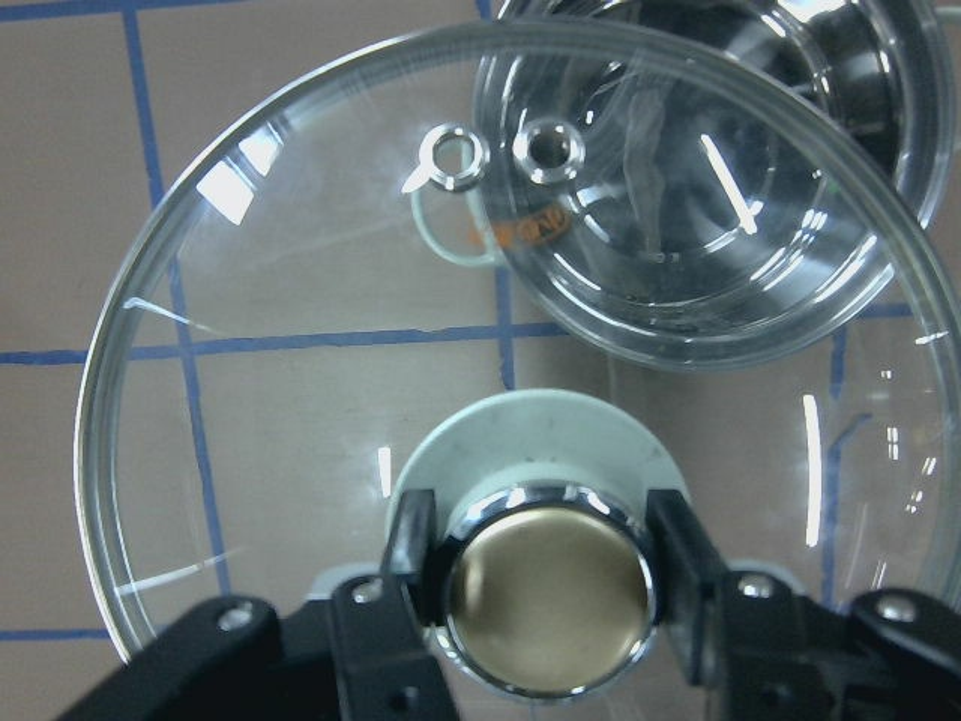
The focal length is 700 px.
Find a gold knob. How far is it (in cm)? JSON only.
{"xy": [550, 591], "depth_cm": 12.9}
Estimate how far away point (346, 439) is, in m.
0.524
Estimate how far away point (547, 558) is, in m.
0.128
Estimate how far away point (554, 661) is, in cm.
12.9
